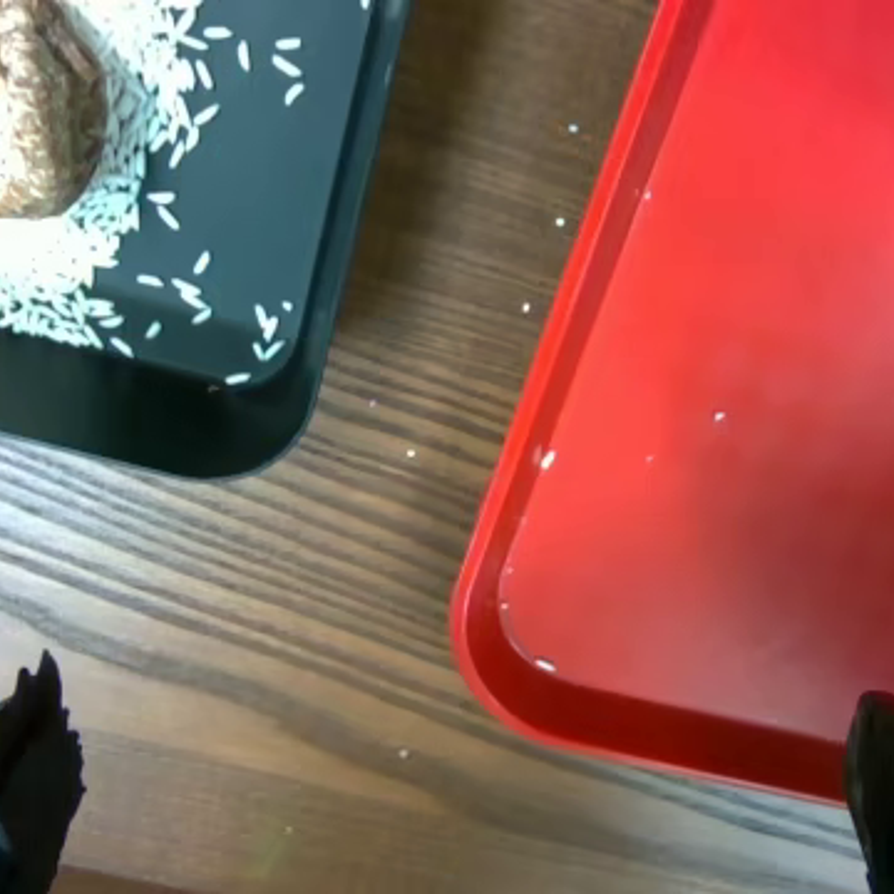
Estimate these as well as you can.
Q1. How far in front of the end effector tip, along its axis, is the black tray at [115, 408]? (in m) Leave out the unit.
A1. 0.107

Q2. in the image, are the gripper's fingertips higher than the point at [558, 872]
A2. yes

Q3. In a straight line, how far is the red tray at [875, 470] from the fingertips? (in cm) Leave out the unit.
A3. 18.4

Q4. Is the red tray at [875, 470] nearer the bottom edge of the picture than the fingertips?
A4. no

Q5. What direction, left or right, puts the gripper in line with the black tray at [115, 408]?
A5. left

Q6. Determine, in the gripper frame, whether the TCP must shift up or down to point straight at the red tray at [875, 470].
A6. down

